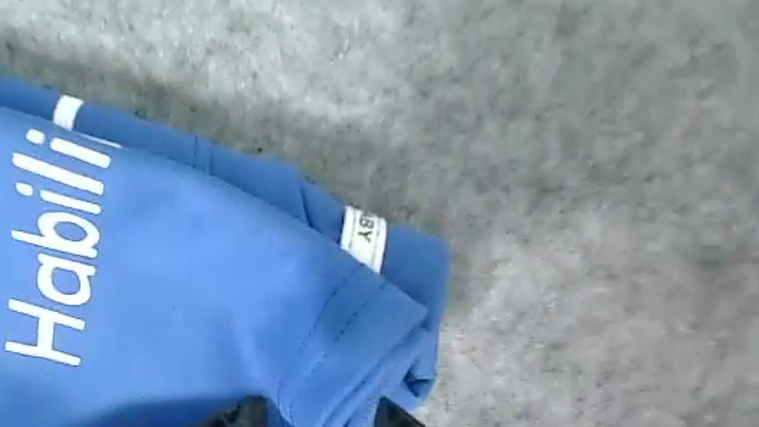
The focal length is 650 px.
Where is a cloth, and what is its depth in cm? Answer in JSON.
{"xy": [74, 276], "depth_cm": 14.2}
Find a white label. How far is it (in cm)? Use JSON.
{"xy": [364, 233], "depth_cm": 14.8}
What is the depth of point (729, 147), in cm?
16.3
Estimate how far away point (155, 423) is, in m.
0.151
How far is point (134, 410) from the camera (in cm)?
14.9
